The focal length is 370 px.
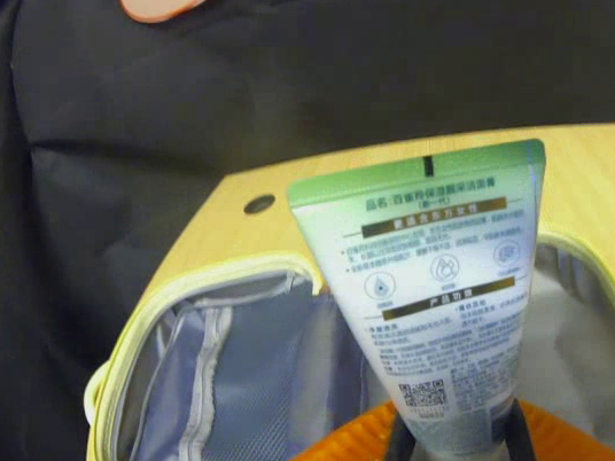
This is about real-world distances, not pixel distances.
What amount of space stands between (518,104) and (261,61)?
16.96 inches

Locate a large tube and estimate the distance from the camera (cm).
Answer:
[428,286], 7.2 cm

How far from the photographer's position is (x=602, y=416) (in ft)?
0.491

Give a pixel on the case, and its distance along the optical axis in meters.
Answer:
(210, 377), 0.323 meters

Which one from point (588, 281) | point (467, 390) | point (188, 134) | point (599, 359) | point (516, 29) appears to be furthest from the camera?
point (188, 134)

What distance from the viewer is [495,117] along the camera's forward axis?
52.8 centimetres

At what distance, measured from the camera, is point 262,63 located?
54.7cm

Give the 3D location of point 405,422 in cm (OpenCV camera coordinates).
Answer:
(2.8, 7.5, 10.7)

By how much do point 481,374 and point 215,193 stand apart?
0.706m

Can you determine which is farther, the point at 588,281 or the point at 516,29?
the point at 516,29

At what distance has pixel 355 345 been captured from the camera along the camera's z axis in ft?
0.856

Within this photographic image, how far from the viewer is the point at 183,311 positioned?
40.2 centimetres

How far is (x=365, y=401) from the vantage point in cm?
23.1

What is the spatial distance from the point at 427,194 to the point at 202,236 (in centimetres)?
57.4

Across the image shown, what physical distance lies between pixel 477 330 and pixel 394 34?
0.530 metres

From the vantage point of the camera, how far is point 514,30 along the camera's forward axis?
0.402 meters

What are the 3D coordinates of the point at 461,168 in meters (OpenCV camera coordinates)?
(0.028, -0.014, 0.063)

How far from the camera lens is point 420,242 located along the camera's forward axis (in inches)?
2.68

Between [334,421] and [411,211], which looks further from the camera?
[334,421]
